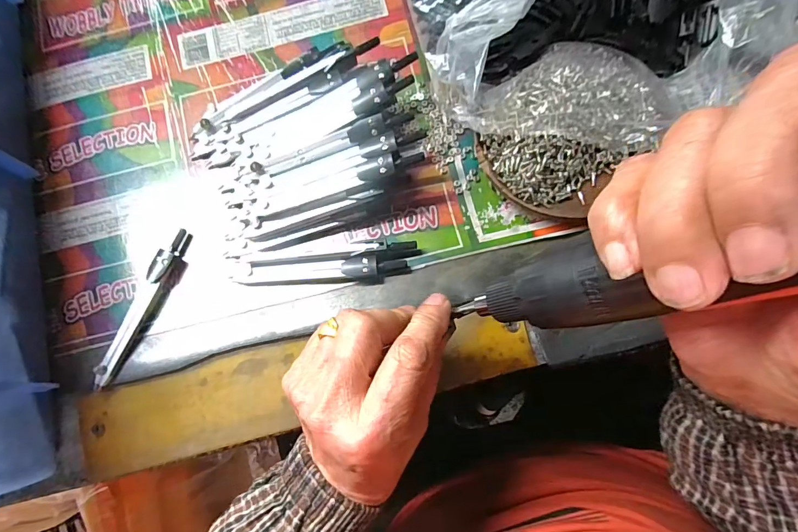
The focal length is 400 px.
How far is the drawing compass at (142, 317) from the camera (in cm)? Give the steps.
Edge pixels: (188, 231), (93, 387)
Real span ≈ 12.0 cm
Apparent span = sqrt((188 - 93)^2 + (387 - 231)^2) = 183 px
Depth = focal length * real span / apparent span = 400 * 12.0 / 183 = 26.2 cm
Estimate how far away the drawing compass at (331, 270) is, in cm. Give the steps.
Edge pixels: (233, 272), (409, 268)
Real span ≈ 11.3 cm
Apparent span = sqrt((409 - 233)^2 + (272 - 268)^2) = 176 px
Depth = focal length * real span / apparent span = 400 * 11.3 / 176 = 25.7 cm
